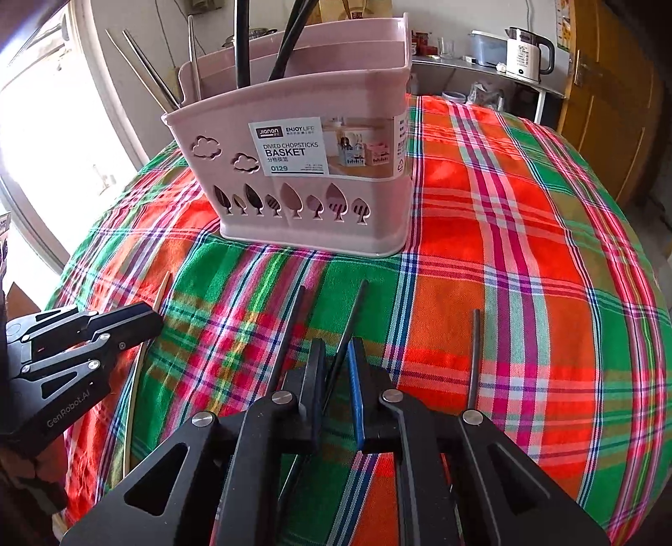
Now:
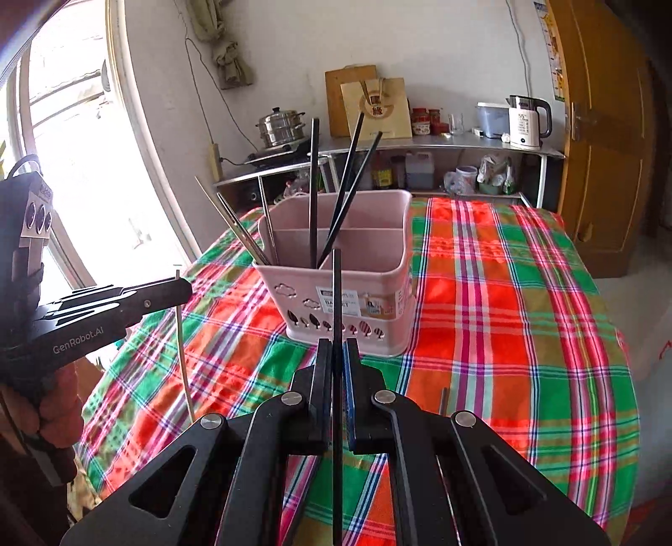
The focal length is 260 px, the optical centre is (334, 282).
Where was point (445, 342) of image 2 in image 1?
[466, 238]
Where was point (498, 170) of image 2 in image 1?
[489, 100]
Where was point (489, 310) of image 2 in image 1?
[518, 205]
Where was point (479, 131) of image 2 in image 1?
[471, 58]
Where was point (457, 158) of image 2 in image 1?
[444, 84]
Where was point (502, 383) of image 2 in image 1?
[558, 308]
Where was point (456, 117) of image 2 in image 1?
[446, 42]
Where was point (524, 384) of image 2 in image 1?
[584, 313]
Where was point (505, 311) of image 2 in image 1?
[537, 211]
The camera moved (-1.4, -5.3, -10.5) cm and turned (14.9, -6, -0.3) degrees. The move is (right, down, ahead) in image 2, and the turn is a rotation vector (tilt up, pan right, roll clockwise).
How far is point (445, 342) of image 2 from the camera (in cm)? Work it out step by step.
Match in image 1: (466, 238)
Lens distortion: too large to triangulate
Depth ≈ 25.2 cm
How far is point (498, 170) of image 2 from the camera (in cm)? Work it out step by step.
Match in image 1: (489, 100)
Lens distortion: too large to triangulate
Depth ≈ 110.8 cm
